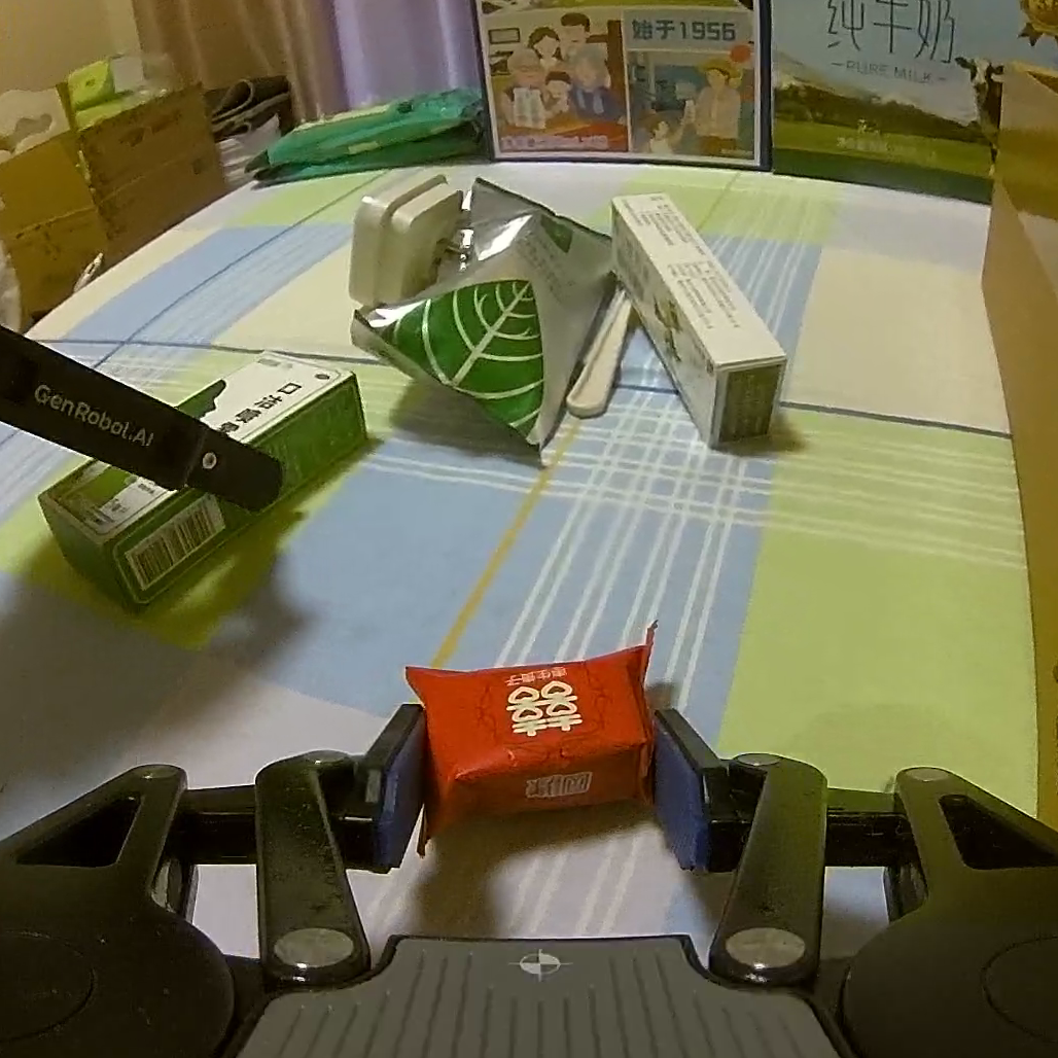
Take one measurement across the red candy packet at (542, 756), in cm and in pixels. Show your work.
Real size: about 2.7 cm
Edges: (528, 665), (551, 808)
Size in pixels = sqrt((551 - 528)^2 + (808 - 665)^2) = 145 px
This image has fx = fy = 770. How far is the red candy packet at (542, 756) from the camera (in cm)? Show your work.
Distance from the camera = focal length * real size / size in pixels = 770 * 2.7 / 145 = 14.3 cm
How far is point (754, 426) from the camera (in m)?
0.261
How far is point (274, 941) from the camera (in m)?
0.058
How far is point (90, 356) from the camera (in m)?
0.393
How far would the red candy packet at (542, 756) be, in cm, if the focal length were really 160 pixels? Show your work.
Distance from the camera = focal length * real size / size in pixels = 160 * 2.7 / 145 = 3.0 cm
